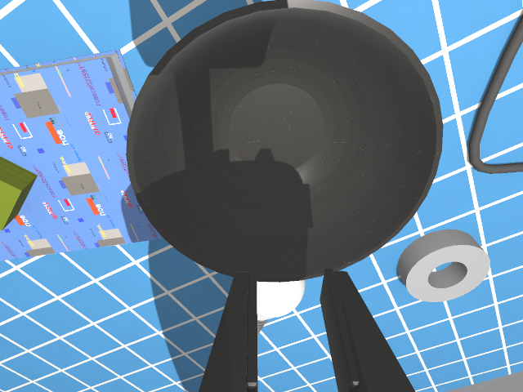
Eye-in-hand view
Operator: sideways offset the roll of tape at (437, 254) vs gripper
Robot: Right by 134 mm.
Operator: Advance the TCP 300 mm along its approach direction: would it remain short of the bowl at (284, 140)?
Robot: Nope.
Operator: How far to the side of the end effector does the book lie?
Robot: Left by 121 mm.
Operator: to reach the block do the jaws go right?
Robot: Nope.
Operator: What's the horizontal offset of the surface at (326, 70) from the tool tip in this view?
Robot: Right by 31 mm.
